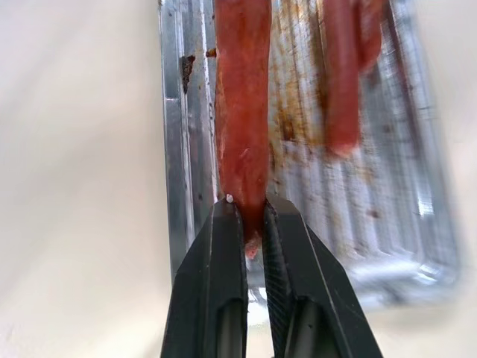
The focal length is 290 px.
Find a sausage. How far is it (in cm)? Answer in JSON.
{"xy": [242, 20], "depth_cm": 8.1}
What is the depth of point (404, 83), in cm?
17.1
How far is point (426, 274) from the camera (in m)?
0.154
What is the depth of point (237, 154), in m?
0.085
